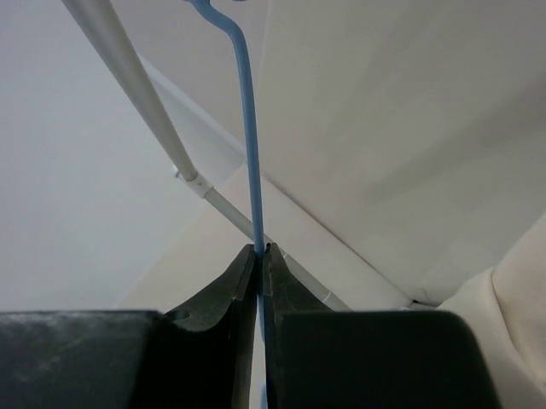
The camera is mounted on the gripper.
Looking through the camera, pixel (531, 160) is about 290 millimetres away.
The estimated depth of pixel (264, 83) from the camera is 541 millimetres.
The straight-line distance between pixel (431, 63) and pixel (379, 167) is 209 millimetres.
